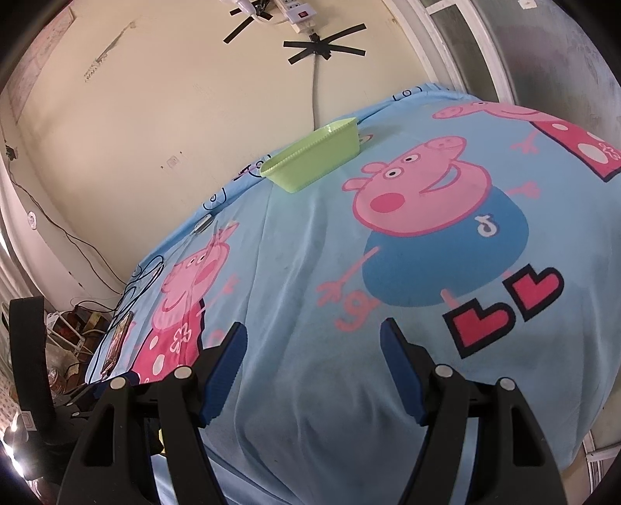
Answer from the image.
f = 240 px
Which of these is closer to the viewer: the spot at column 214, row 444 or the spot at column 133, row 148?
The spot at column 214, row 444

closer to camera: the spot at column 124, row 347 or the spot at column 487, row 152?
The spot at column 487, row 152

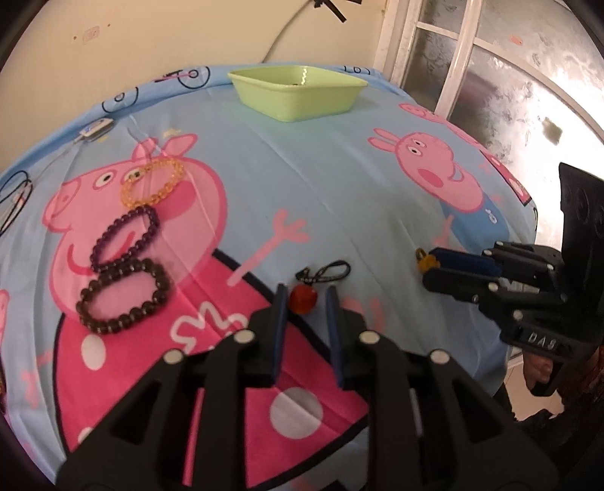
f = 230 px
Which of these is closer to the viewer: the spot at column 262, row 140 or the spot at column 415, row 207?
The spot at column 415, row 207

closer to camera: the spot at column 402, row 332 or the spot at column 186, row 177?
The spot at column 402, row 332

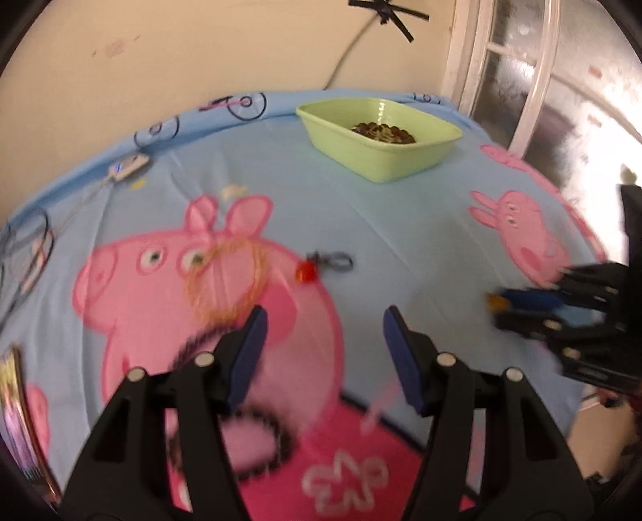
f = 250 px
Which of these is closer to the viewer: the spot at column 229, row 175 or the spot at column 454, row 308?
The spot at column 454, row 308

closer to camera: the spot at column 204, row 366 or the spot at column 396, row 191?
The spot at column 204, row 366

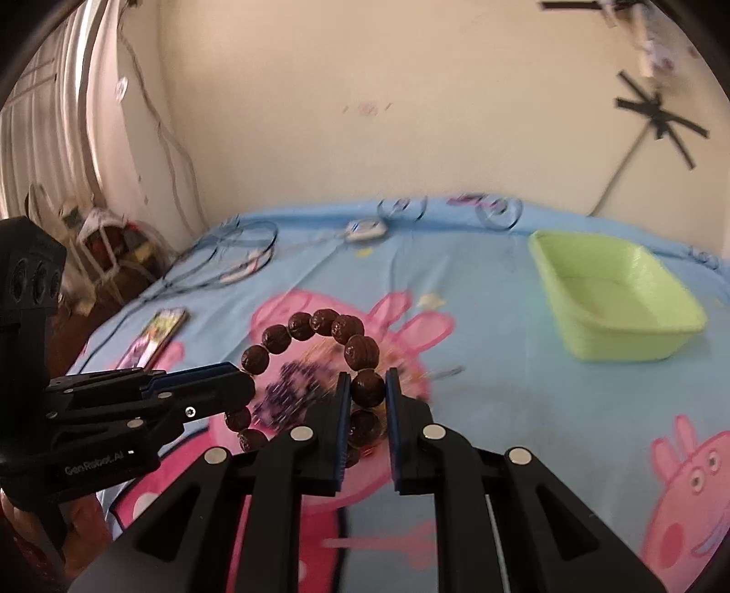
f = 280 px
Which of these is closer to the viewer: the spot at column 175, row 236 or the spot at column 513, row 346?
The spot at column 513, row 346

closer to camera: the spot at column 242, row 346 or the spot at column 417, row 520?
The spot at column 417, row 520

